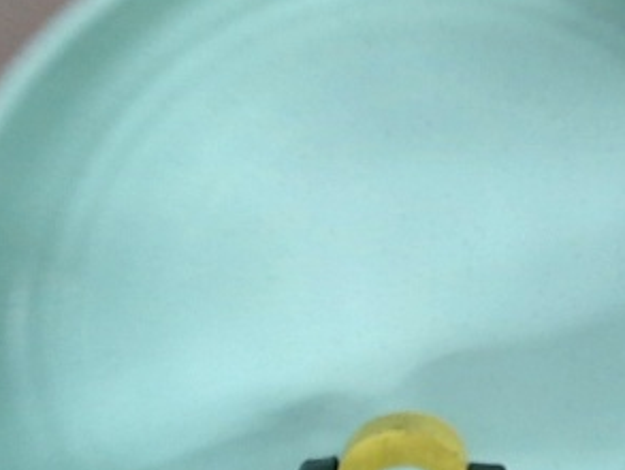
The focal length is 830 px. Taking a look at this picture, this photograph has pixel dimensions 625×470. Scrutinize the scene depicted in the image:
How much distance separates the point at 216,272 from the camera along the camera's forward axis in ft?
0.602

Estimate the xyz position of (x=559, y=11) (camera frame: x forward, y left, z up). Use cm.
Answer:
(15.8, -4.9, 4.5)

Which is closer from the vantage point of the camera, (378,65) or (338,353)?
(378,65)

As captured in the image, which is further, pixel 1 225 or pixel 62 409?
pixel 62 409

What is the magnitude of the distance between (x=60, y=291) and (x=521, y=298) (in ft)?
0.321

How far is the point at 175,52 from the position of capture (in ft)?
0.537

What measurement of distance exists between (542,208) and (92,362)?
102mm

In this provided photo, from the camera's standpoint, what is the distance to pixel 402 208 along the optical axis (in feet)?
0.582

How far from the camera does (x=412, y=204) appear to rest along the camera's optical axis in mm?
177

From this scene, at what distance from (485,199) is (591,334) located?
42 millimetres

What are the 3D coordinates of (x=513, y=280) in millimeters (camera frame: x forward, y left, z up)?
(181, -45, -10)

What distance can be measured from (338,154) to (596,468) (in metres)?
0.099

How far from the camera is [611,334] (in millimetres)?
183

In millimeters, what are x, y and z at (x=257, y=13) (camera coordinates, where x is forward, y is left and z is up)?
(162, 10, 42)

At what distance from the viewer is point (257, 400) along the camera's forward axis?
0.192 meters

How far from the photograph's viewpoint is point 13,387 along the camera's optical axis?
18.2 cm

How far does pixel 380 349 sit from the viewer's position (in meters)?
0.188

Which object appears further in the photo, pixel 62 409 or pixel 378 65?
pixel 62 409

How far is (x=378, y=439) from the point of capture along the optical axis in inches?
5.83

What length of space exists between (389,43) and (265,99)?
2.7cm
